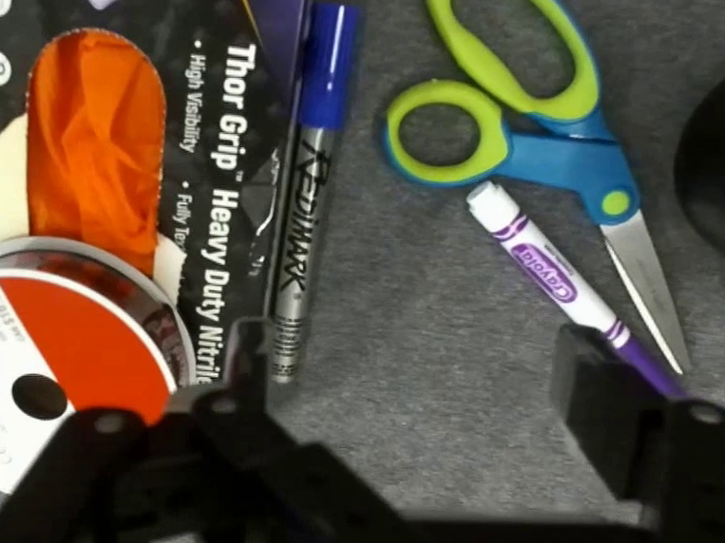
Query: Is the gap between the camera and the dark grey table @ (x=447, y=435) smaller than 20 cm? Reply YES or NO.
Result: NO.
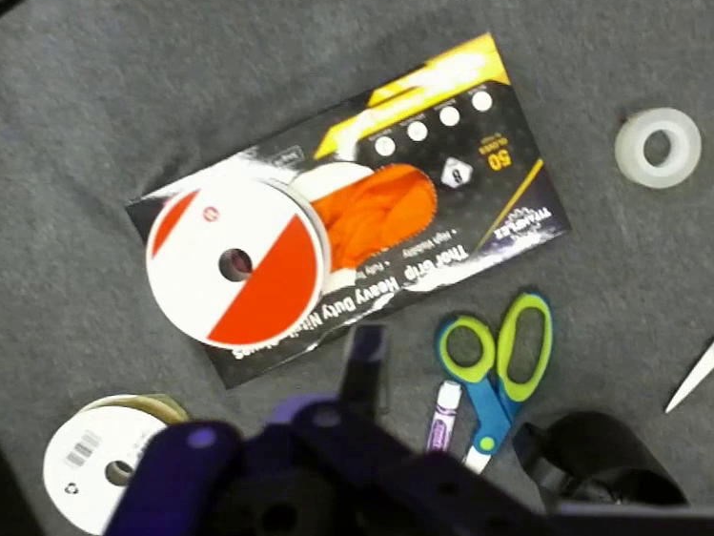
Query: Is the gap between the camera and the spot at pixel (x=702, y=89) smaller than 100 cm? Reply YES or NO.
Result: YES.
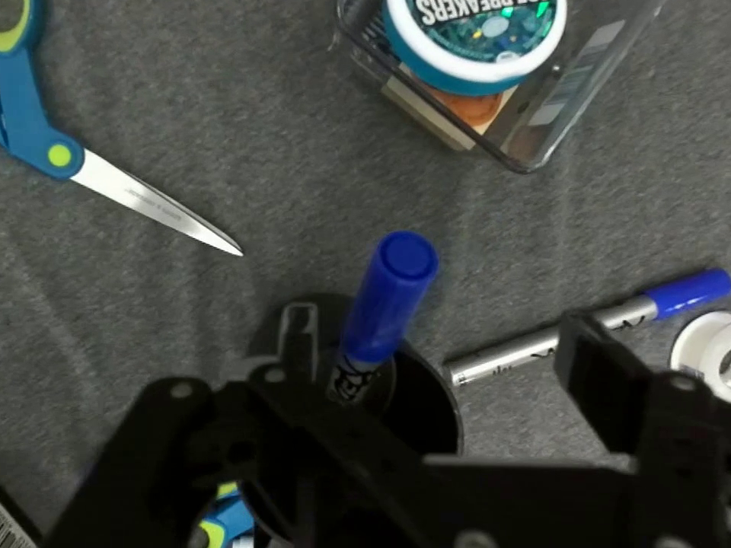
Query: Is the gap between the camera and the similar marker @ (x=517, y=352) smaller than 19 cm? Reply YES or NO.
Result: NO.
